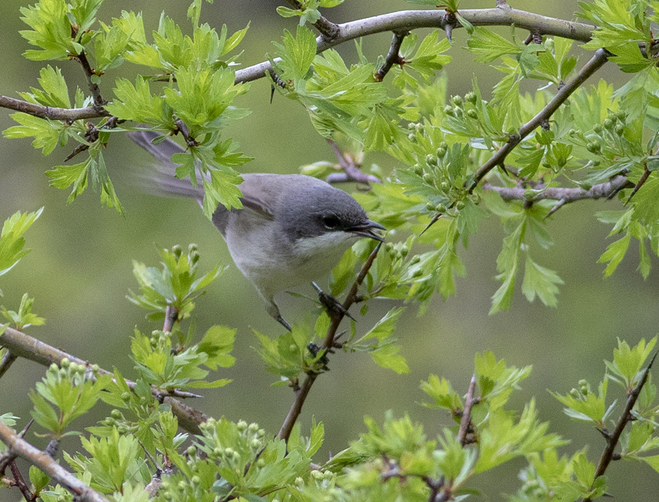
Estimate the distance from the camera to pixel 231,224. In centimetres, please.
60.3 cm from the camera.
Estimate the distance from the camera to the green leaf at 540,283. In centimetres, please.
46.3 cm from the camera.
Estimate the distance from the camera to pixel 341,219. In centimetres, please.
53.8 cm from the camera.
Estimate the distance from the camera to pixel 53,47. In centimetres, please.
35.4 cm from the camera.
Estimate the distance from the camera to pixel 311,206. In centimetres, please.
56.8 cm from the camera.
